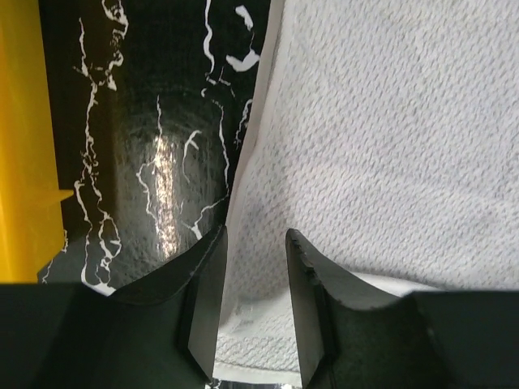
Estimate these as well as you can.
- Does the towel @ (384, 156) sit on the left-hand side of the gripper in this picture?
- No.
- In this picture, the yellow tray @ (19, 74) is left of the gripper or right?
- Left.
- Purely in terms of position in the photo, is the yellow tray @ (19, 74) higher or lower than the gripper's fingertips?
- Higher.
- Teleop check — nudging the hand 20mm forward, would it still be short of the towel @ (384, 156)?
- Yes.
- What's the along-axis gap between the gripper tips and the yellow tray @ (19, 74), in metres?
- 0.035m.
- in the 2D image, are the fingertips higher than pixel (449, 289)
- Yes.
